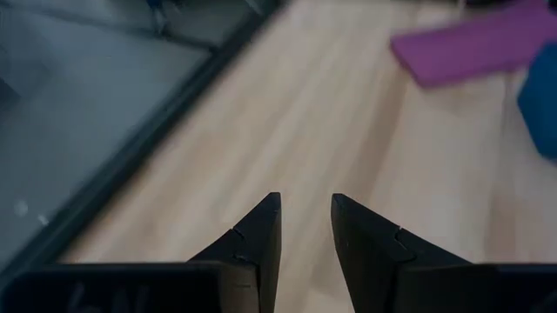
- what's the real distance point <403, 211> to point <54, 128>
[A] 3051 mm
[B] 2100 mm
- B
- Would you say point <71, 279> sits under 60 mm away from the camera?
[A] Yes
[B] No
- A
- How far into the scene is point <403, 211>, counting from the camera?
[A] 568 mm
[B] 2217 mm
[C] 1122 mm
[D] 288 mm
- D
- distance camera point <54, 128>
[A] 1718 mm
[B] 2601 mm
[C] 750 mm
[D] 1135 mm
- A
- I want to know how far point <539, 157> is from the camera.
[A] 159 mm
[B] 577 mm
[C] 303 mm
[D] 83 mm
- C
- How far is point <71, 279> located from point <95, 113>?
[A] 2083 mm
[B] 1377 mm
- A
